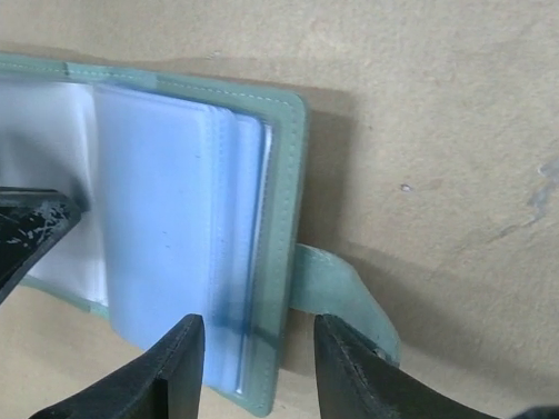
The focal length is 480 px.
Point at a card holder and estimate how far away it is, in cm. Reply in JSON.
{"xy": [167, 149], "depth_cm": 14.7}
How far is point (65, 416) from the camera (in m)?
0.073
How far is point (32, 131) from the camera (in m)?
0.186
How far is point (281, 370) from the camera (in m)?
0.179
